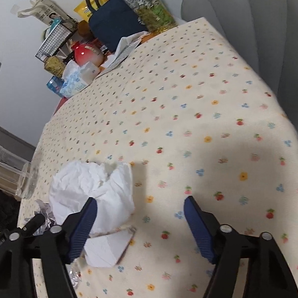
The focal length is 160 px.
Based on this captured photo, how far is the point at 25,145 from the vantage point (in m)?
1.47

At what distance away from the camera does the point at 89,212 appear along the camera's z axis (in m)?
0.10

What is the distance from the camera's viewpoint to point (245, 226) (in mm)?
90

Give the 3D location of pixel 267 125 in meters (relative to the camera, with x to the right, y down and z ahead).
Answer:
(0.112, -0.024, 0.114)

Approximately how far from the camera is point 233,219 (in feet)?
0.32

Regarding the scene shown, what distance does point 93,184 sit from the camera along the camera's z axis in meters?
0.17

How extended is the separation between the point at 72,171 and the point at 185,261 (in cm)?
17.6

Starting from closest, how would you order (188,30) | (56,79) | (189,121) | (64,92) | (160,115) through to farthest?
(189,121) → (160,115) → (188,30) → (64,92) → (56,79)

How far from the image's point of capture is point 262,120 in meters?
0.12

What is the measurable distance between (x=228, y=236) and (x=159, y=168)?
0.10 metres

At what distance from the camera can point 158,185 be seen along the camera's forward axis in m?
0.15

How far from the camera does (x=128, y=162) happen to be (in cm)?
18.7

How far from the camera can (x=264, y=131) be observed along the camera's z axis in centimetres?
11.4

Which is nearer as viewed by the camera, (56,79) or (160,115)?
(160,115)

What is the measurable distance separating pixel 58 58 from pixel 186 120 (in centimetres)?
75.9

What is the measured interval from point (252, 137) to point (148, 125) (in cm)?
12.7

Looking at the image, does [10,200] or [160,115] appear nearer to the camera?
[160,115]

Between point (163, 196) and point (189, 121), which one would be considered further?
point (189, 121)

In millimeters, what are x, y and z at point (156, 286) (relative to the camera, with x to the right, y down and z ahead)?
(9, 120, 97)

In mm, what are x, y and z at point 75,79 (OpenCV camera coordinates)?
(-224, -221, 412)

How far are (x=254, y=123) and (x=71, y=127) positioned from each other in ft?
1.24

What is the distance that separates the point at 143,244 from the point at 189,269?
0.05 m

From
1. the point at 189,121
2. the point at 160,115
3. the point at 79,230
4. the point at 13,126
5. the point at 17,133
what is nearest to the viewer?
the point at 79,230
